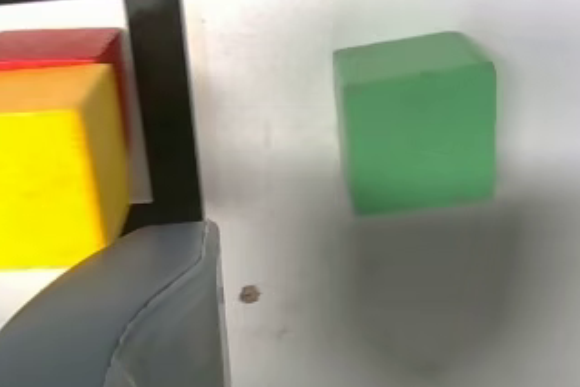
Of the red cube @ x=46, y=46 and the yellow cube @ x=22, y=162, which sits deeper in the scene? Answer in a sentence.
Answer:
The red cube is further away.
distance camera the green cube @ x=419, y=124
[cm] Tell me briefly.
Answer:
19.5 centimeters or so.
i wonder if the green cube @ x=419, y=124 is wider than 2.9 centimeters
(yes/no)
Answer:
Yes
